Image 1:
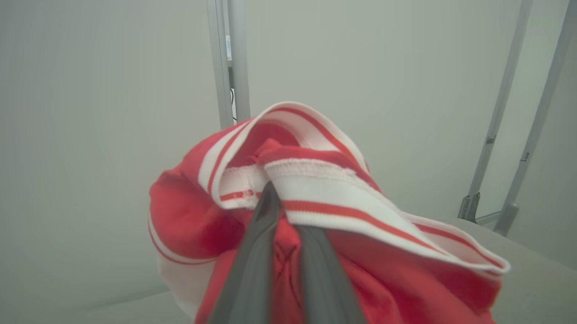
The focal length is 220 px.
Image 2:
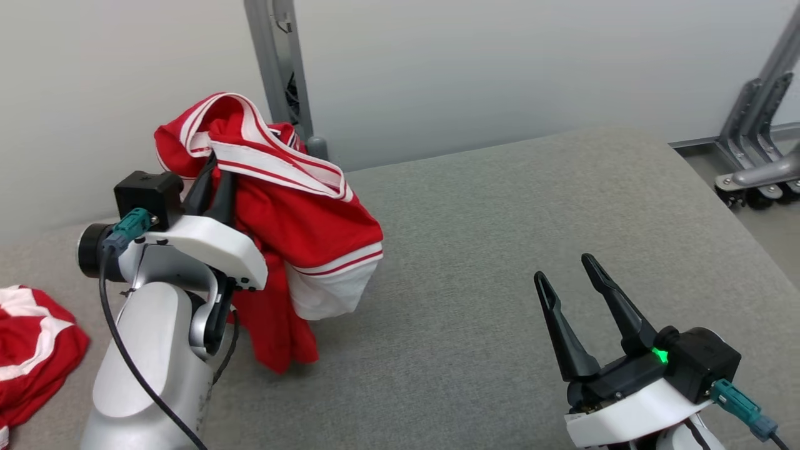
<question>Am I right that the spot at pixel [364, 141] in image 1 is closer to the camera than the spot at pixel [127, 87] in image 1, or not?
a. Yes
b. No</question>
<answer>b</answer>
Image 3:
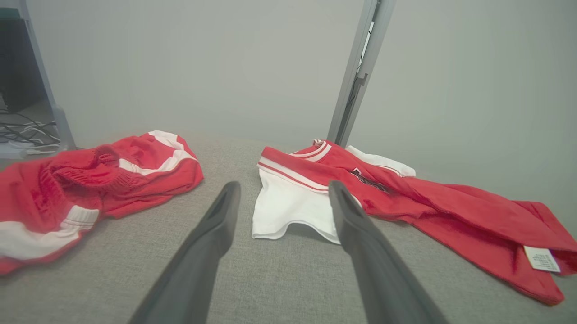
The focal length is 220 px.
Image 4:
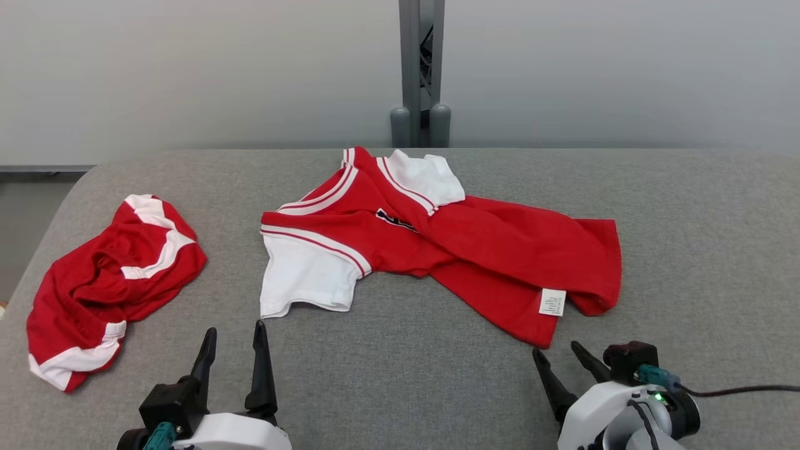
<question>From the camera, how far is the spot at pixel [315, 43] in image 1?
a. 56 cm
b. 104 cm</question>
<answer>a</answer>
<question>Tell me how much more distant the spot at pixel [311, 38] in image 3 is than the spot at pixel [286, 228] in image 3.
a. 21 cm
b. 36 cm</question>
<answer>b</answer>
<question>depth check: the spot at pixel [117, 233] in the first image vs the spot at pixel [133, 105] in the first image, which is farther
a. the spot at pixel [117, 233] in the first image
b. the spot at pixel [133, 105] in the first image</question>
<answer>a</answer>
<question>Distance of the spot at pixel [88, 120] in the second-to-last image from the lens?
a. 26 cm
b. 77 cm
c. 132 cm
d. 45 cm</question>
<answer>b</answer>
